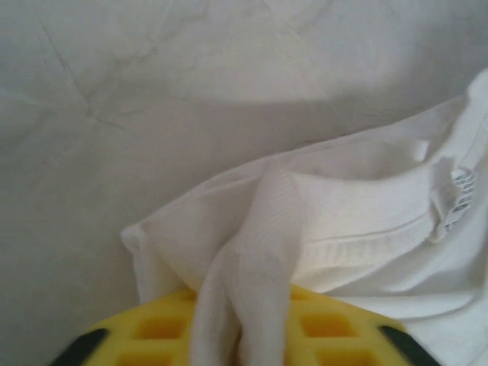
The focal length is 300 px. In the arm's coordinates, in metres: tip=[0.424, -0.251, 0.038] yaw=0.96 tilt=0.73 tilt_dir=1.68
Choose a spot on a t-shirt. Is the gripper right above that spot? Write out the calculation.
T-shirt: pixel (259, 229)
Spot straight below the gripper: (220, 285)
Offset right in the image: about 0.000 m
Offset up in the image: about 0.023 m
Image right, in the arm's axes = (cos(yaw), sin(yaw)) = (cos(0.96), sin(0.96)) = (0.574, 0.819)
Image up, in the arm's axes = (-sin(yaw), cos(yaw)) = (-0.819, 0.574)
Move = offset right * image right + offset up * image up = 0.000 * (0.574, 0.819) + 0.023 * (-0.819, 0.574) = (-0.019, 0.013) m
Goal = tip + move = (0.424, -0.251) + (-0.019, 0.013) = (0.405, -0.238) m
Length of the move = sqrt((-0.019)^2 + 0.013^2) = 0.023 m
Lined up (within 0.02 m)? 0.023 >= 0.02, so no
